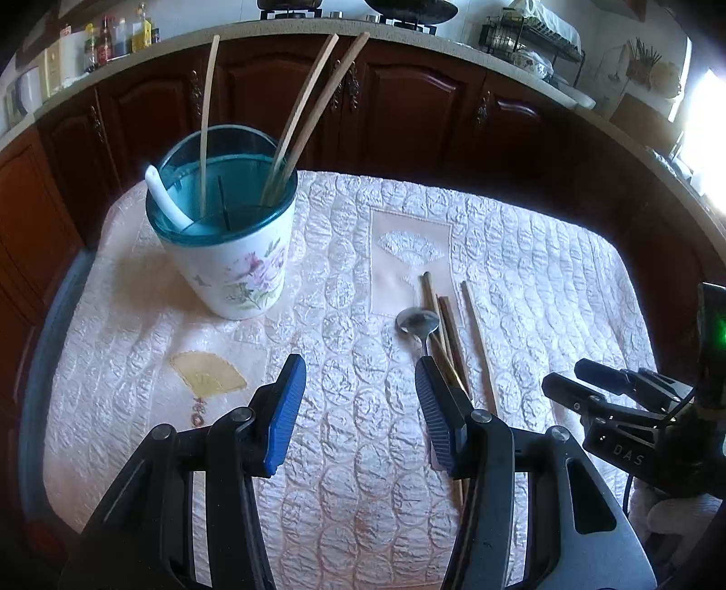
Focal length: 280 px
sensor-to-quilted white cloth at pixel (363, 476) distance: 179mm.
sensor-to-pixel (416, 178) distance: 865mm.
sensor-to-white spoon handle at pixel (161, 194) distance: 158mm.
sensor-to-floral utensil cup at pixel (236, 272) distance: 185mm.
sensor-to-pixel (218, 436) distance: 65mm.
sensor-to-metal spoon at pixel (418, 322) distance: 269mm.
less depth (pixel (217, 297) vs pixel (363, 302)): Pixel (217, 297).
